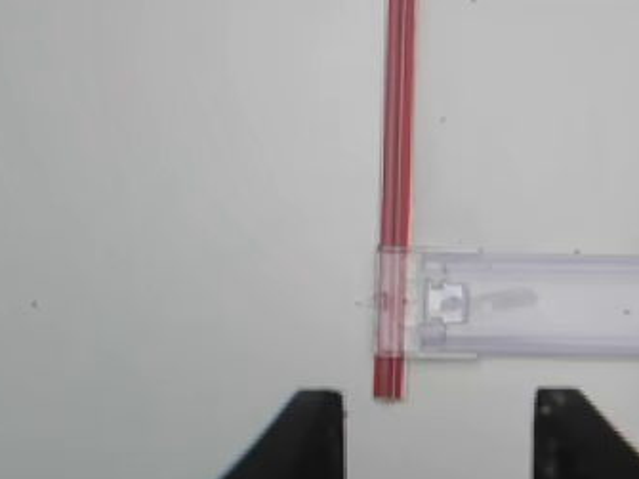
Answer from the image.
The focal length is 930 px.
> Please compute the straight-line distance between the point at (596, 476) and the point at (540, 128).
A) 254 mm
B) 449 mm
A) 254 mm
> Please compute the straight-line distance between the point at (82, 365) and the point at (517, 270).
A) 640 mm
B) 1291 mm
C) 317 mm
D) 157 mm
D) 157 mm
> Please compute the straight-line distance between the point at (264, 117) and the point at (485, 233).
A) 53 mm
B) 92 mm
B) 92 mm
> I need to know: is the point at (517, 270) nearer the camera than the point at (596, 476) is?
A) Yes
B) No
B) No
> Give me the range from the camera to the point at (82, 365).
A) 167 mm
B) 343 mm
B) 343 mm
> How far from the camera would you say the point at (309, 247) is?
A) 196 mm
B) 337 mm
B) 337 mm
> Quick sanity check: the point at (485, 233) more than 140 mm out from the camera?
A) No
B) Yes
B) Yes
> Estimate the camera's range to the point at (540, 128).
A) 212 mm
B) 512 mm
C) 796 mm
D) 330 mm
D) 330 mm
